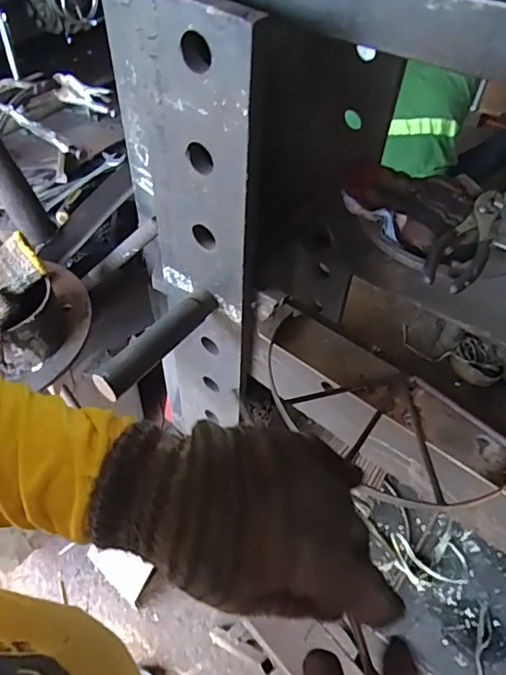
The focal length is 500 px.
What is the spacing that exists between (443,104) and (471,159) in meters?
0.269

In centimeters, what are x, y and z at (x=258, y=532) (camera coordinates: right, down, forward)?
(0.2, 9.8, 27.2)

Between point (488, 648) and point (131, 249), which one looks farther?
point (488, 648)

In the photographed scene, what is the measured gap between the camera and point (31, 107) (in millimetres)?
949

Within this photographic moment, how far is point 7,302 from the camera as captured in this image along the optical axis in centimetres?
55.6

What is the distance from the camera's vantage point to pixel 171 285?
0.619 metres

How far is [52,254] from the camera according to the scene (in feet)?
2.549

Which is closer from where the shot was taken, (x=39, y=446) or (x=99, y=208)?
(x=39, y=446)

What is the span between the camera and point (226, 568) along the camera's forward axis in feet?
0.898

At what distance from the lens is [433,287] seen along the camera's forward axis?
28.90 inches

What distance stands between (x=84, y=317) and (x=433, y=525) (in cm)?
72.5

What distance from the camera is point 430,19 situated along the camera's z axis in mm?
326

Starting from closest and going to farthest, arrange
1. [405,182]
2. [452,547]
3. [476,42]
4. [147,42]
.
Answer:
[476,42] → [147,42] → [405,182] → [452,547]

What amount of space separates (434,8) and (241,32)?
12.9 centimetres

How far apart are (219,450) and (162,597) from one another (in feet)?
3.619

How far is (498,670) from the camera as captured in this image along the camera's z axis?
2.782ft

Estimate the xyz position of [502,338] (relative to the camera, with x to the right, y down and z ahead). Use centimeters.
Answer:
(34.0, -0.3, 71.9)

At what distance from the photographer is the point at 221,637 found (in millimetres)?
1133

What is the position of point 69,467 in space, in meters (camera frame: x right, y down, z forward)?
(-0.102, 0.071, 0.284)

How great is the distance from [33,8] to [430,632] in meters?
2.394

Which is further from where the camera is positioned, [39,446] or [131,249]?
[131,249]

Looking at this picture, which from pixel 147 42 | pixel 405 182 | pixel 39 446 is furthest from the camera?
pixel 405 182

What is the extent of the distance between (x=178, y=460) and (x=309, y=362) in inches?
8.21
